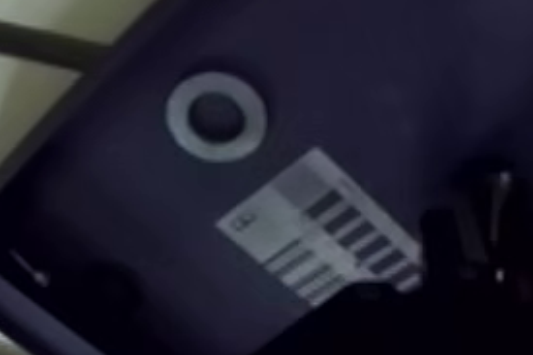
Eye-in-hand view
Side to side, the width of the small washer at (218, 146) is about 2.3 centimeters.
